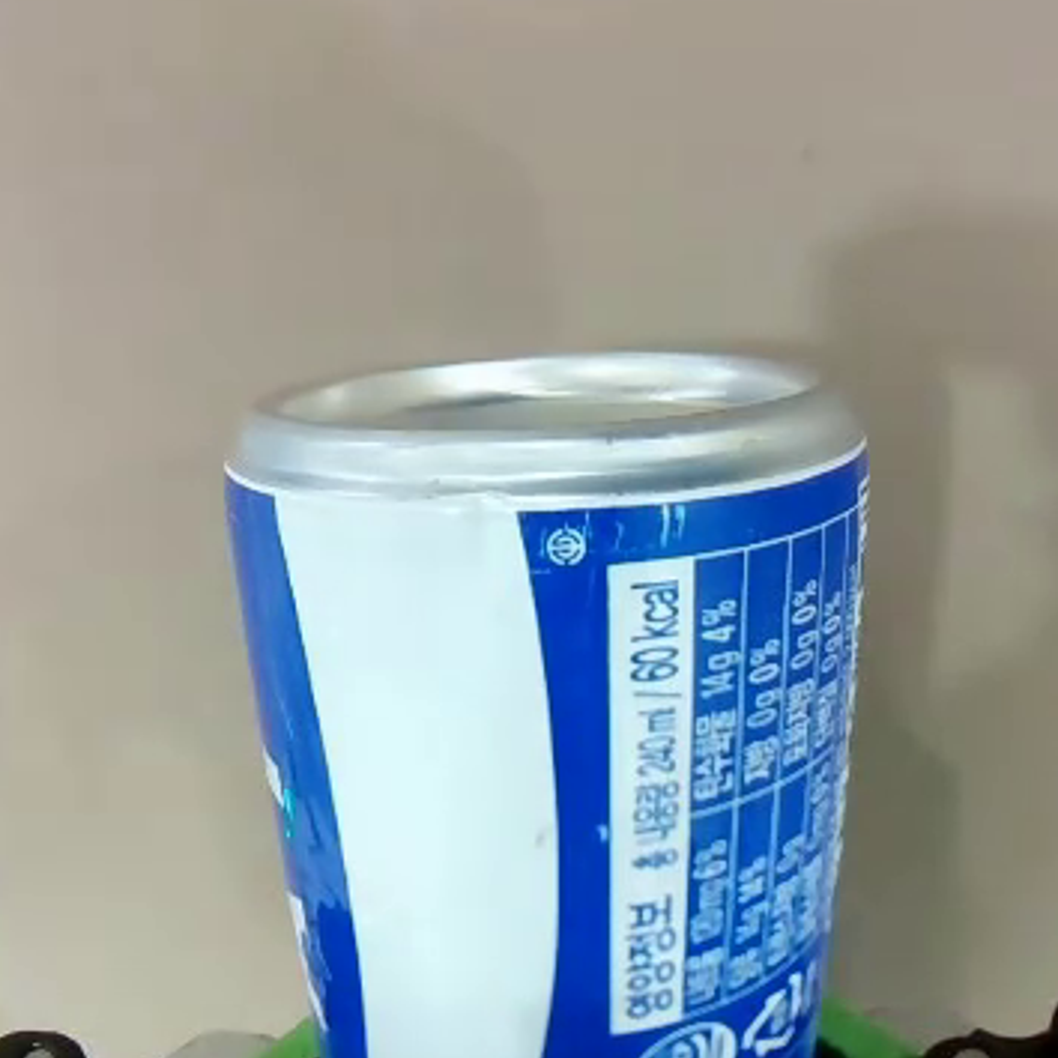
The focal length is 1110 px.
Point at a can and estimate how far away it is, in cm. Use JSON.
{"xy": [551, 590], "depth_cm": 7.2}
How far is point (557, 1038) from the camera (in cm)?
8.3
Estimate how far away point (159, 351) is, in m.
0.179
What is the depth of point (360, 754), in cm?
8.0
